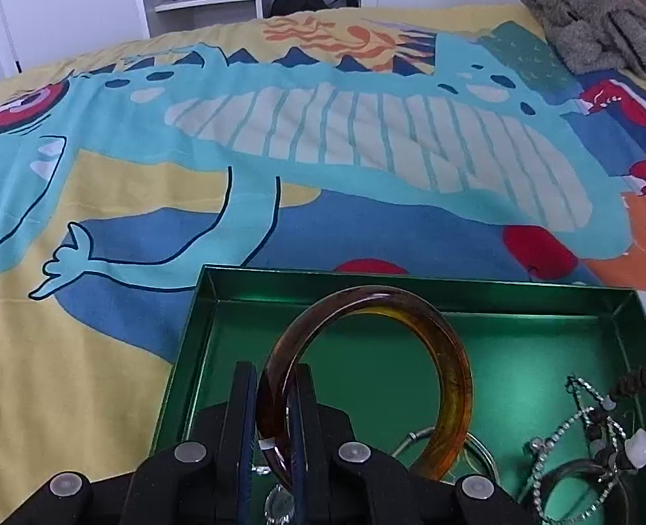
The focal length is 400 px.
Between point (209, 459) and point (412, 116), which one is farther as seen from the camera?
point (412, 116)

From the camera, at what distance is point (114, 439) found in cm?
18.1

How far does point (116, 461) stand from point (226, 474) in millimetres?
146

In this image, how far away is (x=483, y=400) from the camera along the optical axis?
0.208m

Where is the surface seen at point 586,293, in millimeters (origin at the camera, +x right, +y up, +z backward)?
(179, -19, -229)

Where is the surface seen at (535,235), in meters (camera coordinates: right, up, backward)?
(0.162, 0.021, -0.274)

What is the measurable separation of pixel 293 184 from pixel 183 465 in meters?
0.271

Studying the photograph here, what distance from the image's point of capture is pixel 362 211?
29.9 cm

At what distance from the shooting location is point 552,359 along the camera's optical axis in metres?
0.224

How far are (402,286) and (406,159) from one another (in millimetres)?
156

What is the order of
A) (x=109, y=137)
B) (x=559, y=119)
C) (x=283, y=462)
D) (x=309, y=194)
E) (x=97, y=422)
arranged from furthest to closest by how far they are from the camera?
(x=559, y=119)
(x=109, y=137)
(x=309, y=194)
(x=97, y=422)
(x=283, y=462)

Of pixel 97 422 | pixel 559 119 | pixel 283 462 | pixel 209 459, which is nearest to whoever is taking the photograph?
pixel 209 459

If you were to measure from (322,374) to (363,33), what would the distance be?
0.641m

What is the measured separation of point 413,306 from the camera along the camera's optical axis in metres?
0.132

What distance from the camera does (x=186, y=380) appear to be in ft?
0.636

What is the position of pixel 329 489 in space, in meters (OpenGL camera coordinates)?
(0.003, -0.045, -0.071)

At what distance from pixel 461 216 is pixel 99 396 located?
0.277m

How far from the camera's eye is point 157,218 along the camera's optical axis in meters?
0.297

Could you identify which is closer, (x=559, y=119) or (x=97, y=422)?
(x=97, y=422)

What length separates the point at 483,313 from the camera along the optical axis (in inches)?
9.63

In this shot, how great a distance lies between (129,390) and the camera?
0.200 m

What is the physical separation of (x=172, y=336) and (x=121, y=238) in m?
0.105

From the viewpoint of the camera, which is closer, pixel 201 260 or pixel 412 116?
pixel 201 260
